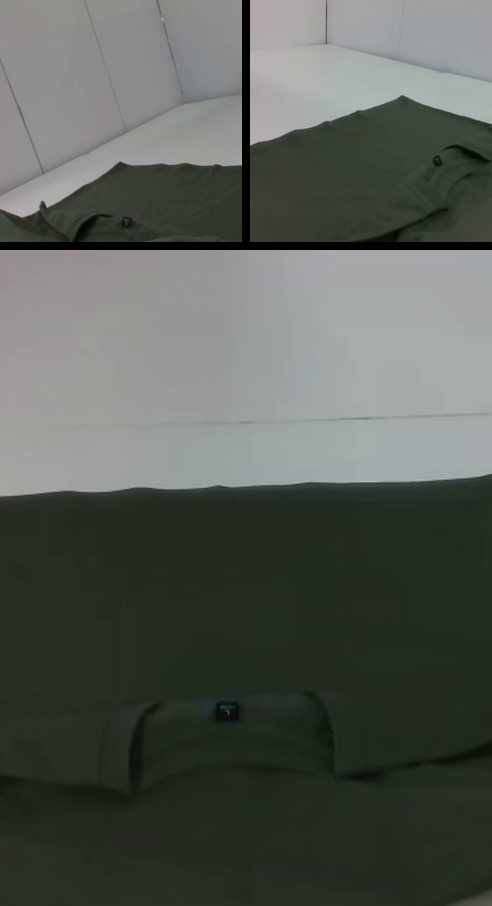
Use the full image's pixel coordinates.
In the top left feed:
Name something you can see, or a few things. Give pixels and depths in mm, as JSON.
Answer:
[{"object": "shirt", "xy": [187, 197], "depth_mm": 488}]

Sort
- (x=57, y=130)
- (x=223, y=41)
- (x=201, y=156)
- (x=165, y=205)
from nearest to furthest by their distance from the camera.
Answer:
(x=165, y=205), (x=201, y=156), (x=57, y=130), (x=223, y=41)

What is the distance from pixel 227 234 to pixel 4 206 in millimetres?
580

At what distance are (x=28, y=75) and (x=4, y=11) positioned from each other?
0.20 m

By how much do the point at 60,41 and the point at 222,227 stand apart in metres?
0.85

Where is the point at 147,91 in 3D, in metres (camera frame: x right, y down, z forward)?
(0.114, -0.125, 1.292)

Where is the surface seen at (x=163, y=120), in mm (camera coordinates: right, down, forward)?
(167, -1, 1205)

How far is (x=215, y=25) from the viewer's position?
1.18 metres

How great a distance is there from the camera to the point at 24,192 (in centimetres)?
83.4

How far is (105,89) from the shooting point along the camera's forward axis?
1.16 metres

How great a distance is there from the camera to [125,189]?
60.7 centimetres

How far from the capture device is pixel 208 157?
63.8cm

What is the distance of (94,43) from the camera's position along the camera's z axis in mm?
1133

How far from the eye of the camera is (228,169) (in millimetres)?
546

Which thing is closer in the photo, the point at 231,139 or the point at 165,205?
the point at 165,205

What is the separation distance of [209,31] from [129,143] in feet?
1.86

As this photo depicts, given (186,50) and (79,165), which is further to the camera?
(186,50)

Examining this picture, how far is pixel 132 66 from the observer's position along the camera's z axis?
49.04 inches
